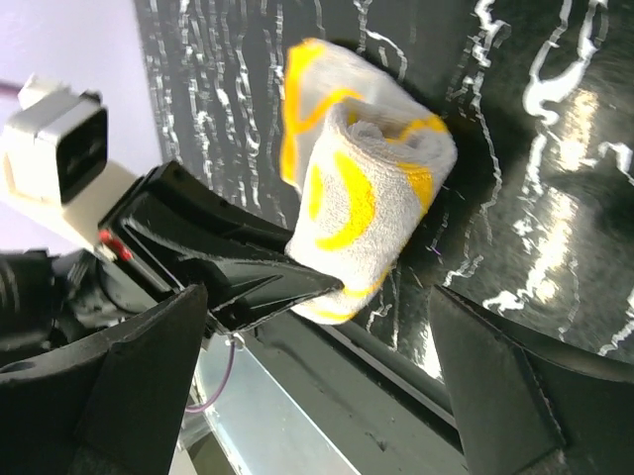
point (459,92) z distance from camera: 19.3 cm
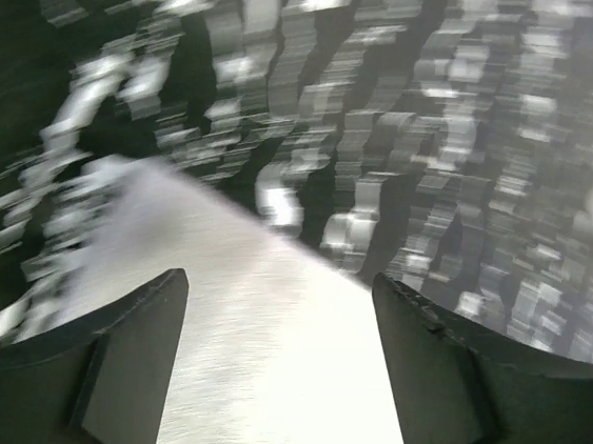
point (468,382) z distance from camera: 7.6 cm
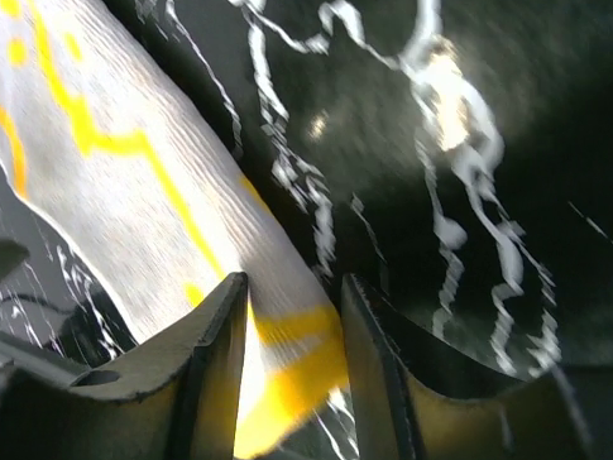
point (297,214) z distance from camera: 15.6 cm
